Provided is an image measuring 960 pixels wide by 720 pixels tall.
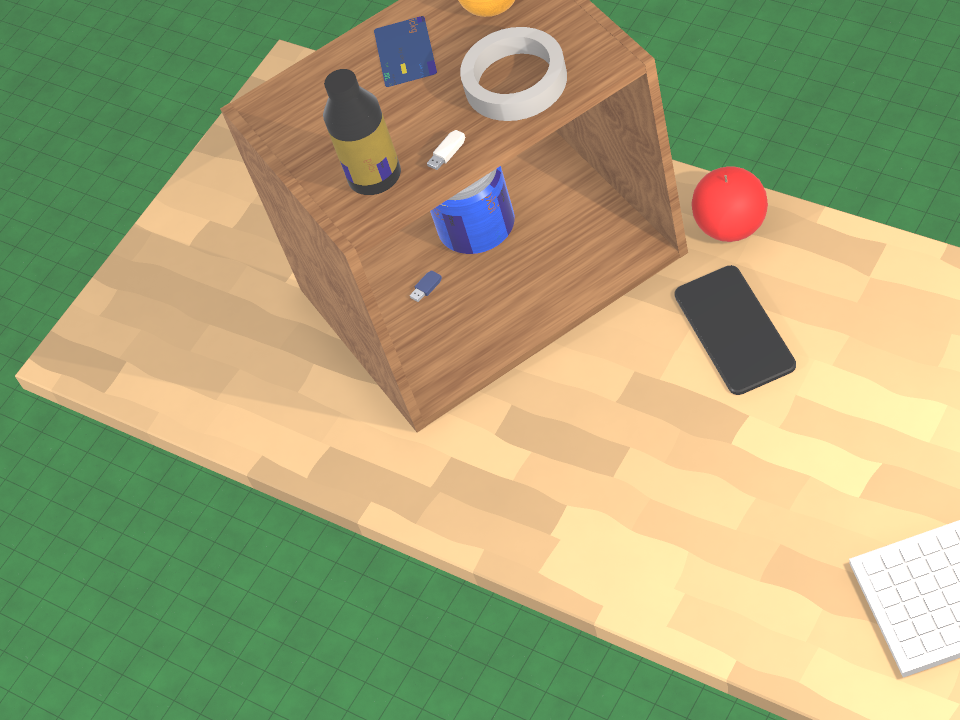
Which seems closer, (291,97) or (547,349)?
(291,97)

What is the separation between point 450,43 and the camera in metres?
1.962

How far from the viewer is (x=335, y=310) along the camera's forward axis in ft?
6.818

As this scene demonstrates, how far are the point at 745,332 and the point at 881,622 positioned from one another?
1.219 ft

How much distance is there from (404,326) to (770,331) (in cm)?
40.2

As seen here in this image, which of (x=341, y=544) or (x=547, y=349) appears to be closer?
(x=547, y=349)

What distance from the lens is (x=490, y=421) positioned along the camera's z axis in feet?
6.769

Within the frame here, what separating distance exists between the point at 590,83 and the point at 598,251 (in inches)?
11.83

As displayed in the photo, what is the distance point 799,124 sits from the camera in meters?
3.379

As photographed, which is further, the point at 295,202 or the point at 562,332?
the point at 562,332

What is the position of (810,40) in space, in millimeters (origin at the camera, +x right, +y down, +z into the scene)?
(595, -575, 3487)

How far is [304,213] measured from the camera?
1.891m

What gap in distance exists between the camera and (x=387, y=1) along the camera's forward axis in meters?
3.761

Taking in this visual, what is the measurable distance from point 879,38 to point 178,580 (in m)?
1.555

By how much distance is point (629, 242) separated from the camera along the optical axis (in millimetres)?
2151

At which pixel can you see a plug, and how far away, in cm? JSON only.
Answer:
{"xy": [446, 149], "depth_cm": 186.6}

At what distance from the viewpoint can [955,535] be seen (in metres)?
1.864

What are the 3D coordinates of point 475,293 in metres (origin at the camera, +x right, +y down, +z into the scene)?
(-0.005, -0.074, 2.152)
